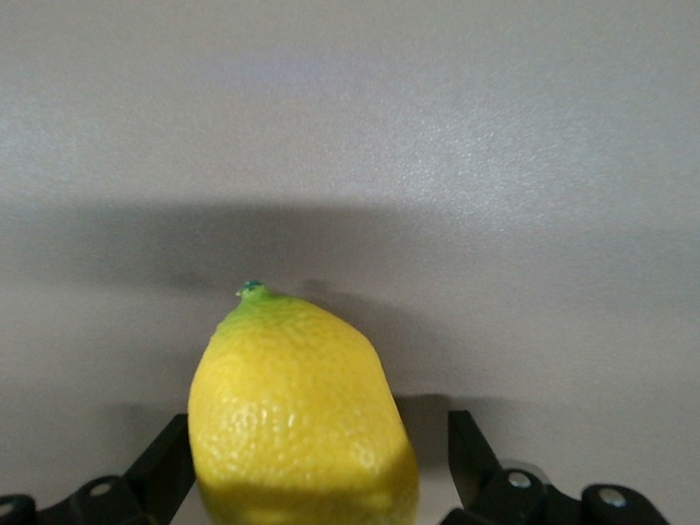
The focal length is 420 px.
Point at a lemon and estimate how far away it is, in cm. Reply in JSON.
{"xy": [300, 442], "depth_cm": 10.7}
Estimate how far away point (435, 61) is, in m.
0.144
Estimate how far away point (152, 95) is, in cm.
14.7
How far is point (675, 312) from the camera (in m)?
0.154
